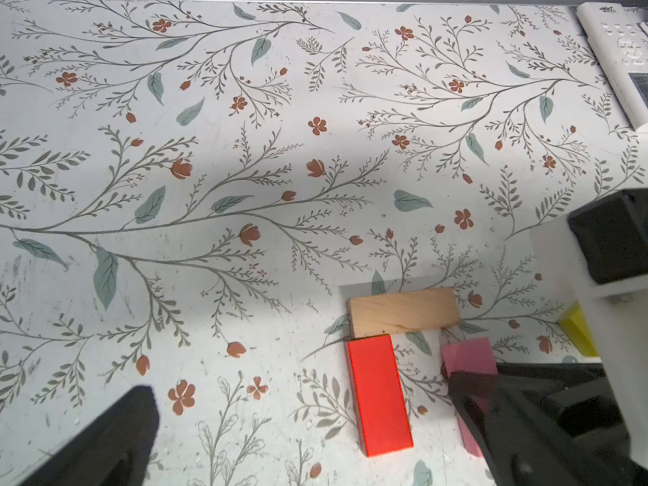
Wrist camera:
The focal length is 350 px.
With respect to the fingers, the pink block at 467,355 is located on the right.
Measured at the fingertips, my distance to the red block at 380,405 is fourteen centimetres.
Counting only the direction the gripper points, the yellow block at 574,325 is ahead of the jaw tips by twelve centimetres.
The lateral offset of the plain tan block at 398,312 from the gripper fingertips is five centimetres right.
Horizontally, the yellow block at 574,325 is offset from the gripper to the right.
